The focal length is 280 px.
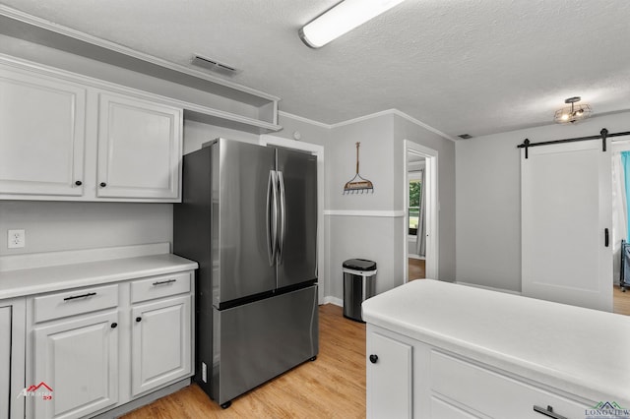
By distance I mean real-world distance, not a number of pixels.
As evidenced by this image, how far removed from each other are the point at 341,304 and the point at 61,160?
10.6 ft

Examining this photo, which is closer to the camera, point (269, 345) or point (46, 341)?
point (46, 341)

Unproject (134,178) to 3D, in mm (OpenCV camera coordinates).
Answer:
(-1288, -221, 2014)

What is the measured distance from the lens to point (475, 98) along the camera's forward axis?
2.98 m

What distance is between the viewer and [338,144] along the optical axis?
389 cm

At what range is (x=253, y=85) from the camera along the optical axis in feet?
8.50

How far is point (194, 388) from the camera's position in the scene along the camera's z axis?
2.12 m

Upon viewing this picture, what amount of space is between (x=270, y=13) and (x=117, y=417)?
268cm

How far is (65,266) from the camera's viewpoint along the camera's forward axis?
194 centimetres

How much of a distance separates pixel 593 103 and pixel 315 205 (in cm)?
334

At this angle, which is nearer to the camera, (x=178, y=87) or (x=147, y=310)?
(x=147, y=310)

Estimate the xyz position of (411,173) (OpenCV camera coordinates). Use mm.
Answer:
(2523, -935, 7348)

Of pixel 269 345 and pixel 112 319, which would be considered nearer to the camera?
pixel 112 319

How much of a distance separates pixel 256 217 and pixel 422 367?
1413mm

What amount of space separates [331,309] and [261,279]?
1.91 metres

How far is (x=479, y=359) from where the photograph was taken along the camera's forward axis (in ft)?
3.01

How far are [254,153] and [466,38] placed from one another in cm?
164

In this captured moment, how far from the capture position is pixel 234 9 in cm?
161

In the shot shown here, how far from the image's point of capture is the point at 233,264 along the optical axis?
1.95 meters

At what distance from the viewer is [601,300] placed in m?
3.52

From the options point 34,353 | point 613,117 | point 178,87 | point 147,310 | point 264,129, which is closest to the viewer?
point 34,353

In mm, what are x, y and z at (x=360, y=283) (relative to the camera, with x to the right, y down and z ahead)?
(536, 871, 3309)

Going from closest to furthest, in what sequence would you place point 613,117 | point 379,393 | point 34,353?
point 379,393 < point 34,353 < point 613,117
